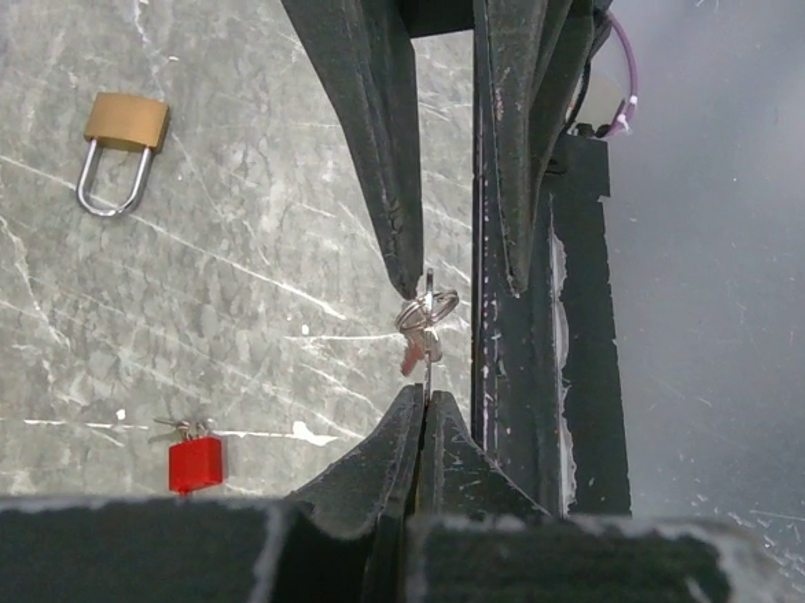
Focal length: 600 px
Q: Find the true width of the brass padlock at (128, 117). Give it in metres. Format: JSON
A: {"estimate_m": 0.052}
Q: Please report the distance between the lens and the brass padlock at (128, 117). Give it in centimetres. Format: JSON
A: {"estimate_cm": 48.8}
